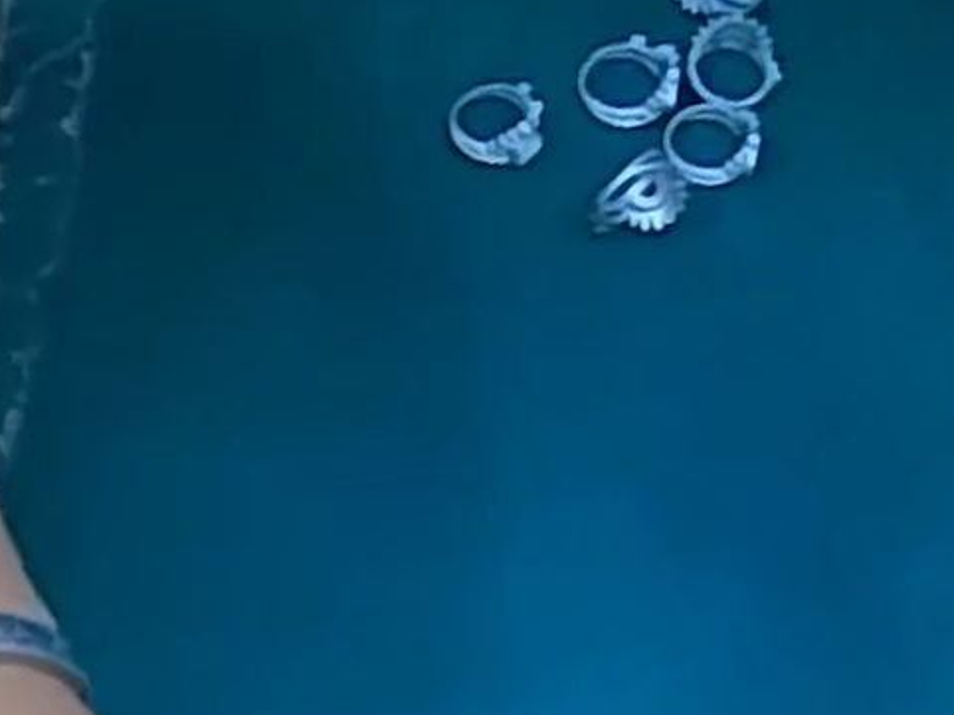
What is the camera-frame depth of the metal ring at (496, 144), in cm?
35.4
